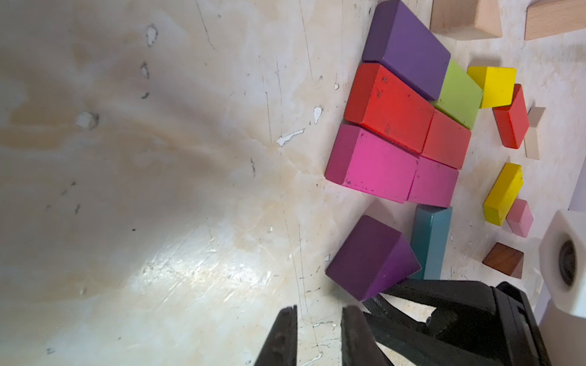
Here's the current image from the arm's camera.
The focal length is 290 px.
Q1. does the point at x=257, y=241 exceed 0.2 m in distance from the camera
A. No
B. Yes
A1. A. No

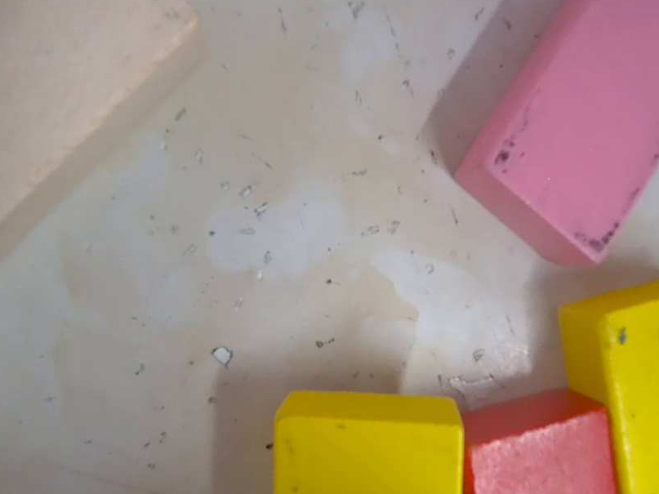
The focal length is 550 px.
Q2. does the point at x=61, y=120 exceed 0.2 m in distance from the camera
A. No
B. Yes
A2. A. No

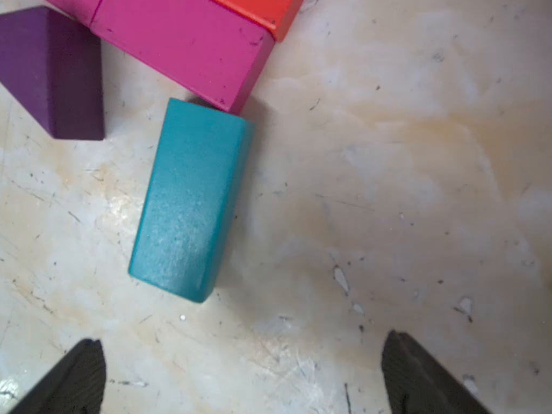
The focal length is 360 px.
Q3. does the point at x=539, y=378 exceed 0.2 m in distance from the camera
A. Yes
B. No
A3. B. No

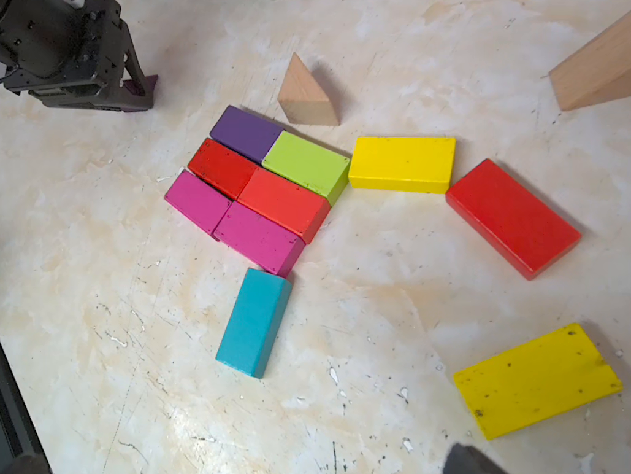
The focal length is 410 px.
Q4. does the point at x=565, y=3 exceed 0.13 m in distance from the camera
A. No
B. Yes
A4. B. Yes

